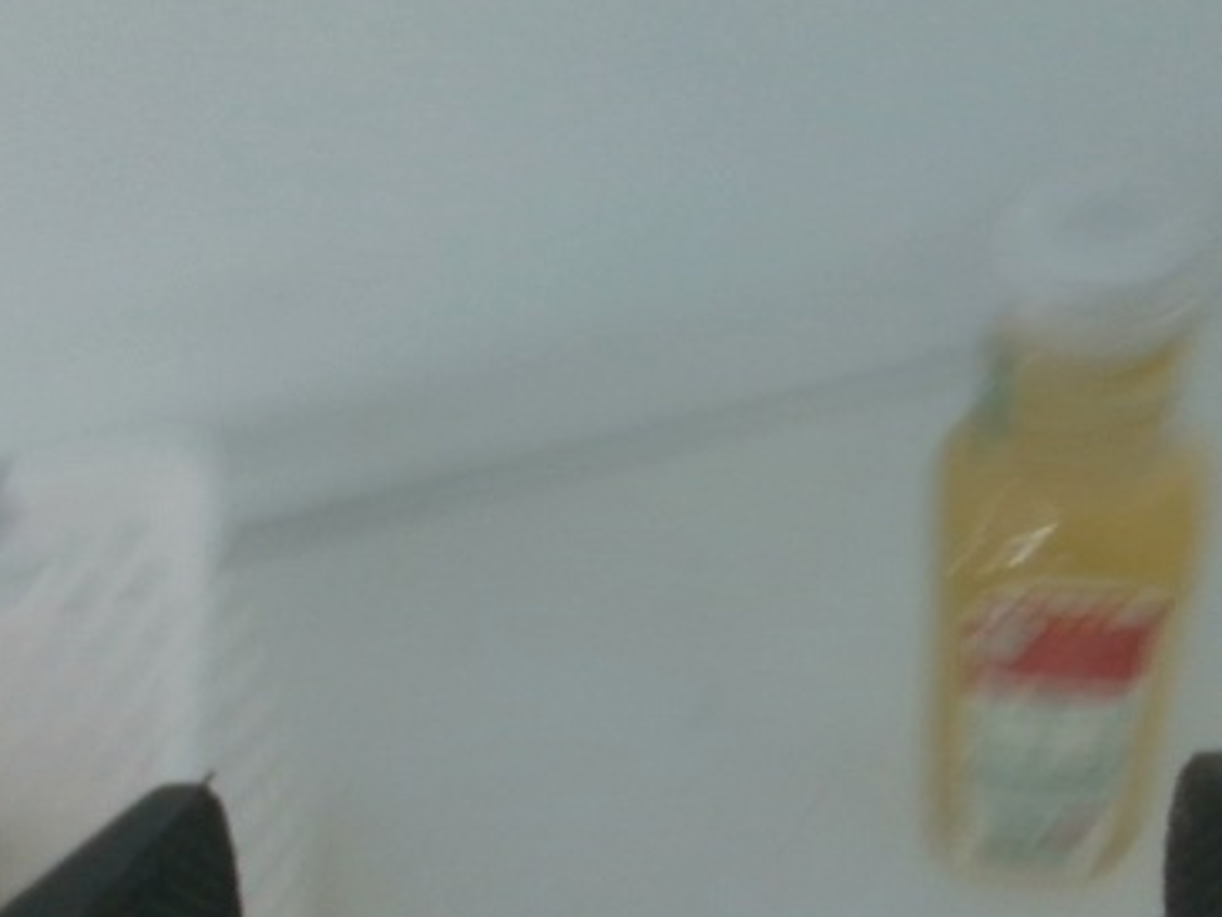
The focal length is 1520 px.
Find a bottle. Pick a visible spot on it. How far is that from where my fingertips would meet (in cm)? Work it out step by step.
Where the fingertips would meet: at (704, 887), depth ≈ 11.9 cm
Bottle: at (1069, 471), depth ≈ 32.3 cm
Forward = object depth − fingertip depth = 32.3 − 11.9 = 20.4 cm
Right of the fingertips ≈ 8.4 cm
Down from the fingertips ≈ -3.5 cm
Total distance = √(forward² + right² + down²) = √(20.4² + 8.4² + (-3.5)²) = 22.3 cm
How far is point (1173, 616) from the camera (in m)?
0.34
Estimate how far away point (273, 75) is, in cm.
45.2
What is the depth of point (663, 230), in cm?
52.3
